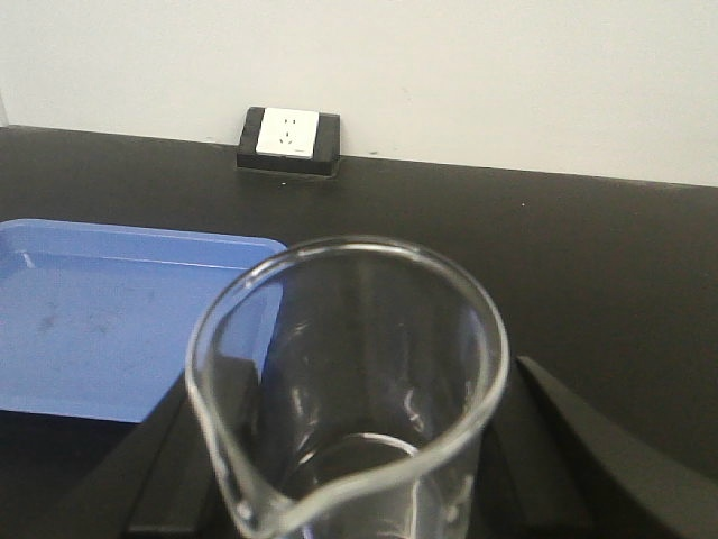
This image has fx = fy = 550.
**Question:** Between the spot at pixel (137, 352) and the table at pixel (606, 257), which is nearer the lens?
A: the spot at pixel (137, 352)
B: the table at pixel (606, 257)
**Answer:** A

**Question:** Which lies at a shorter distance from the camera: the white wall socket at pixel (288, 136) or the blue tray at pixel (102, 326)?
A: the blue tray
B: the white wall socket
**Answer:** A

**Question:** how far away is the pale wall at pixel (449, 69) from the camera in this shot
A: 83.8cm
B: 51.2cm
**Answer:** A

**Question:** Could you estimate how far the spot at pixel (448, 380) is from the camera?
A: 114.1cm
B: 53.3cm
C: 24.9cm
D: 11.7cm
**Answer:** D

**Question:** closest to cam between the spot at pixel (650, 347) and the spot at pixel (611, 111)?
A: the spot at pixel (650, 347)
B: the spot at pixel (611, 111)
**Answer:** A

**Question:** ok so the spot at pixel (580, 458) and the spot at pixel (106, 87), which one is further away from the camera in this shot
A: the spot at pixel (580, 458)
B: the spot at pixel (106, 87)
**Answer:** B

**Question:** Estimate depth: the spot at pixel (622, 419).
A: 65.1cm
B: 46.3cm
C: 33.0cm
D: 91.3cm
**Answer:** B

